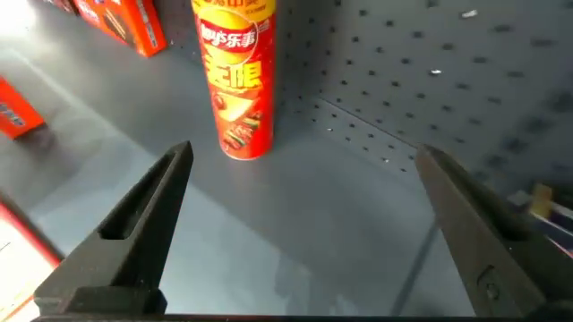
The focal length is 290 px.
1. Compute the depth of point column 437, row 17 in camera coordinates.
8.6in.
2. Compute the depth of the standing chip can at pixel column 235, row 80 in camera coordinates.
10.4in.
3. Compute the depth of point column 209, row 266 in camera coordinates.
11.6in.
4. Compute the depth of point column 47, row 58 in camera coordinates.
17.5in.
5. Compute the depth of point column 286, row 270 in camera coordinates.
11.8in.
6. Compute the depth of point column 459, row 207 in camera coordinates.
3.6in.
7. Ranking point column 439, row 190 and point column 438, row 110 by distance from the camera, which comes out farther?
Point column 438, row 110.
